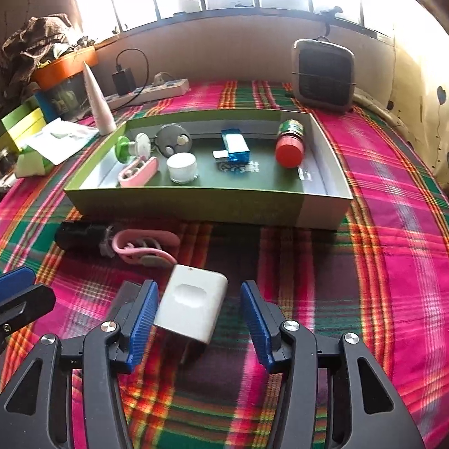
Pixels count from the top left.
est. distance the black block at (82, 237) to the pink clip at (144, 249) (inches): 2.3
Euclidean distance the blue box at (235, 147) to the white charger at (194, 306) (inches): 6.2
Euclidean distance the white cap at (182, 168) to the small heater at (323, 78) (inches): 12.2
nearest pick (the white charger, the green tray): white charger
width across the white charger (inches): 1.3
